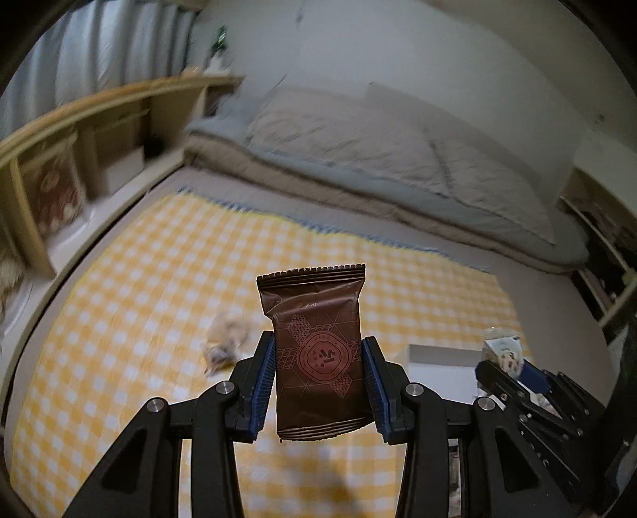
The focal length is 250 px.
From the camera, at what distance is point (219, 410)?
0.219 feet

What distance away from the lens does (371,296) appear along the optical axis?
0.47 metres

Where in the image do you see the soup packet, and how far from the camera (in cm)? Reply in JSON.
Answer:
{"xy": [503, 351], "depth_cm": 16.2}

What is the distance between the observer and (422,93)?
2.617 feet

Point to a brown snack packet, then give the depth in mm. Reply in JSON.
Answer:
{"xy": [316, 346], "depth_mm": 116}

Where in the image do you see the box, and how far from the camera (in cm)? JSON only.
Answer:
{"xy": [442, 358], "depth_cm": 37.0}

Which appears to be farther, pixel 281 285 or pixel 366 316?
pixel 366 316

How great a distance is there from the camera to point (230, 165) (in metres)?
0.65

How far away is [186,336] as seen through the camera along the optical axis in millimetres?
317

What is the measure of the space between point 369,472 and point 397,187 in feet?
2.37

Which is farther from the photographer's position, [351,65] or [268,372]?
[351,65]

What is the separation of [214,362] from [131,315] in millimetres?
152

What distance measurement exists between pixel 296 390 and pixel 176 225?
1.537 feet

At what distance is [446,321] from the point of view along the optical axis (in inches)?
18.25

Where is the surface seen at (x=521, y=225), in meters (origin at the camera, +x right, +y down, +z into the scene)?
(0.836, -0.218, 0.765)

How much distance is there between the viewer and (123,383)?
0.23 meters

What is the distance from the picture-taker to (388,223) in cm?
72.4

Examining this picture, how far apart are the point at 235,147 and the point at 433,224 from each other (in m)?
0.65

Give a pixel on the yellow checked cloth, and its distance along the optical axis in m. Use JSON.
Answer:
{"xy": [159, 279], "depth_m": 0.361}

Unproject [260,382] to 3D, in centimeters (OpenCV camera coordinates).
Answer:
(-2.1, 3.8, 8.6)
